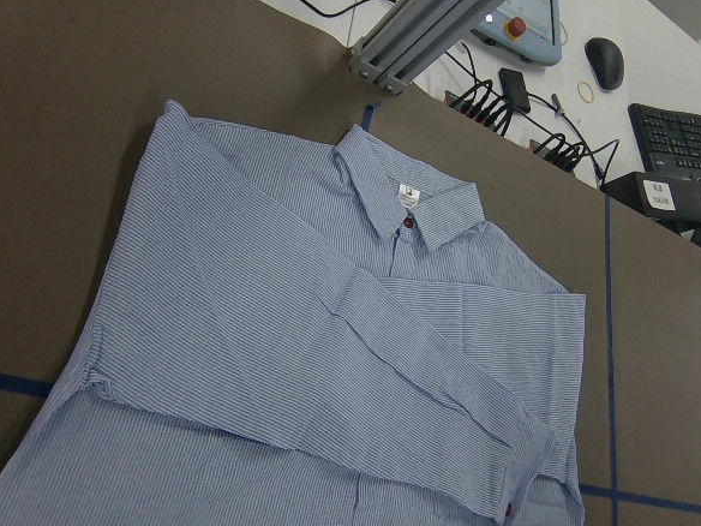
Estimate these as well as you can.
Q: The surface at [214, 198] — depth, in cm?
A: approximately 48.0 centimetres
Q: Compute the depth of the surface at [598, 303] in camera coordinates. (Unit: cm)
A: approximately 72.1 centimetres
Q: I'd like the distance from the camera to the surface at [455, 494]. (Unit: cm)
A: approximately 51.8 centimetres
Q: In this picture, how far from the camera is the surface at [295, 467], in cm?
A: approximately 45.4 centimetres
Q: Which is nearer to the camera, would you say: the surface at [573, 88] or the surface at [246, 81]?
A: the surface at [246, 81]
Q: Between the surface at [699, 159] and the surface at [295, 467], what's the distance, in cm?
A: approximately 113.1 centimetres
